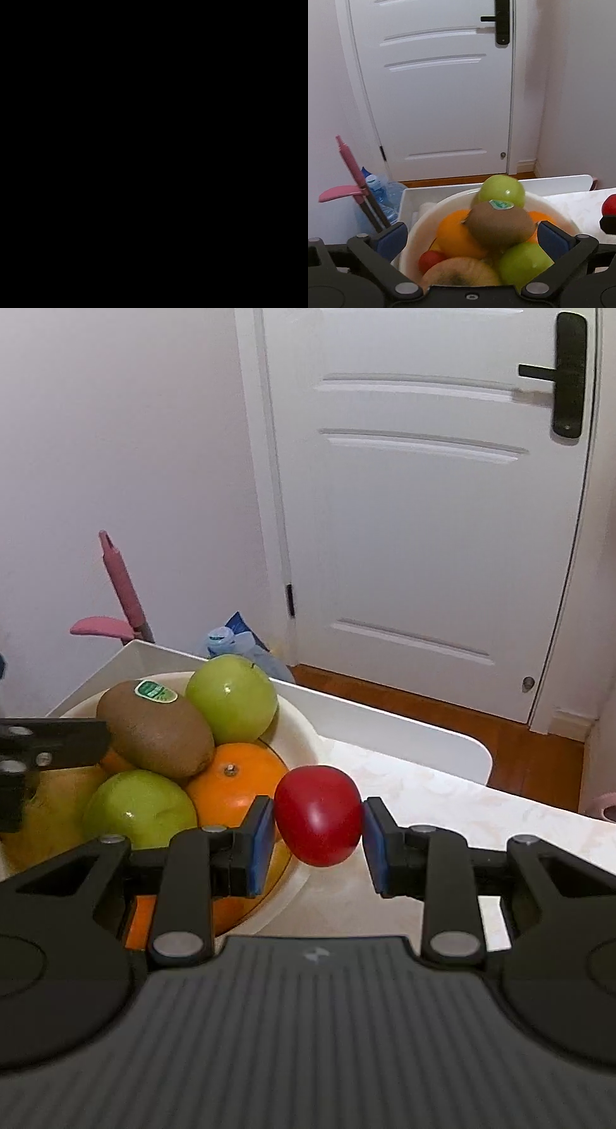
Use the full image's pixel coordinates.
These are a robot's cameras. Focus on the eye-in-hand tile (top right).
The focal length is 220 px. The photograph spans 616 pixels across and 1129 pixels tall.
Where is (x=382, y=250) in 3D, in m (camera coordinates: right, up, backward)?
(-0.044, -0.052, -0.108)

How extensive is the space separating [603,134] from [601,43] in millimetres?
303

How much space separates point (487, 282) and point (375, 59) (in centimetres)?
106.0

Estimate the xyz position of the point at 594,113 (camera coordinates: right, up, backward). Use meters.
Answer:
(0.455, 0.151, -0.663)

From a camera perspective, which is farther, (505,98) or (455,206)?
(505,98)

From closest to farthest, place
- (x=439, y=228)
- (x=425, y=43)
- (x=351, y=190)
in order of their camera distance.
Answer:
(x=439, y=228) → (x=351, y=190) → (x=425, y=43)

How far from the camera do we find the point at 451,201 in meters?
0.258

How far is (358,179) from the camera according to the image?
1.250ft

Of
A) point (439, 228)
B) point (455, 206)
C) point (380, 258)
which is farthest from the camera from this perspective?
point (455, 206)

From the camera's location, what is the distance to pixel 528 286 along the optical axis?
5.7 centimetres

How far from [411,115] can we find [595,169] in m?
0.898

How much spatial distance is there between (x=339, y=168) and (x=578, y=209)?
0.912 meters

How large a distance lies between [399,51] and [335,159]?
22.09 inches

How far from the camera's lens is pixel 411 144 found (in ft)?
4.078

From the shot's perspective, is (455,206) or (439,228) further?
(455,206)

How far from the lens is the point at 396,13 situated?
0.821 metres

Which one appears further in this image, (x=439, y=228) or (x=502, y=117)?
(x=502, y=117)

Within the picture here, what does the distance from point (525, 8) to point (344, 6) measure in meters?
0.822

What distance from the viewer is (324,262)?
0.066 m

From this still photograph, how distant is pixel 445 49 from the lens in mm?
942

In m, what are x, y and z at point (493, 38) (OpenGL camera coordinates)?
(0.139, 0.533, -0.914)

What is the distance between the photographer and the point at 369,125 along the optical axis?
1.138 m

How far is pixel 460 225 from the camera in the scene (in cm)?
20.5
